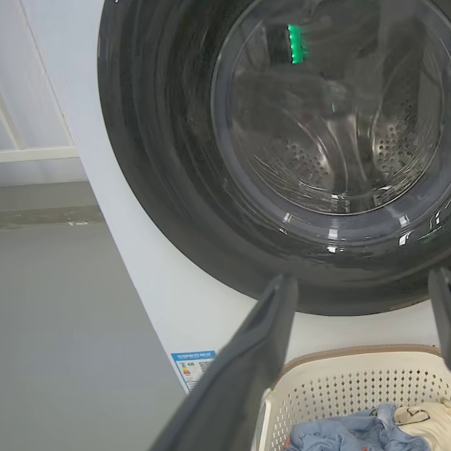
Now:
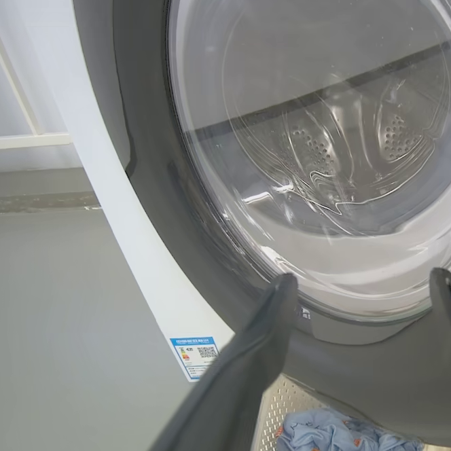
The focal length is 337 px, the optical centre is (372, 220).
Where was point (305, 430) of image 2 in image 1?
[314, 440]
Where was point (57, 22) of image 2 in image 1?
[71, 40]
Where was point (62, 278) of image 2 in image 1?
[48, 296]
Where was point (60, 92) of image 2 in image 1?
[71, 109]
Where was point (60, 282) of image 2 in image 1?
[46, 301]
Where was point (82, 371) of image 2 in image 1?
[74, 392]
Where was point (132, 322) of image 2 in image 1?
[124, 340]
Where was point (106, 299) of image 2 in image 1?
[95, 317]
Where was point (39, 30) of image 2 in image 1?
[52, 47]
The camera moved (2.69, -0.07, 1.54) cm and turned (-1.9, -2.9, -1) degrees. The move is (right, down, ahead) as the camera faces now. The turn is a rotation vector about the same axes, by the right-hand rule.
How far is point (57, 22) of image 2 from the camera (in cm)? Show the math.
Same point in image 1: (71, 40)
Lens distortion: too large to triangulate
Depth by eye ≈ 29.4 cm
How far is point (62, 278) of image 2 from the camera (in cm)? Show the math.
Same point in image 1: (48, 296)
Lens distortion: too large to triangulate
Depth by eye ≈ 82.8 cm
